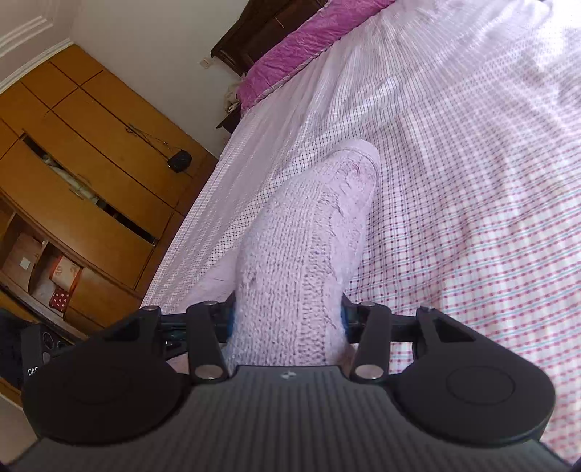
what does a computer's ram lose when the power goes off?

the data stored in it

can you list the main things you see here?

gripper, bunched cloth, checked sheet, wooden cabinet, pink fabric, wall

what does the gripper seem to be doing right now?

holding up a bunched piece of fabric

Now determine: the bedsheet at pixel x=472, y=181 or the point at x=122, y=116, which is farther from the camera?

The point at x=122, y=116

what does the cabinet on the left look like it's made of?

wood

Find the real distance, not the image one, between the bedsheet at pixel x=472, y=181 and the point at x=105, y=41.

About 3.1 m

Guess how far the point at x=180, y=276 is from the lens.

About 0.6 m

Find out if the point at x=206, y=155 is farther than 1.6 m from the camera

Yes

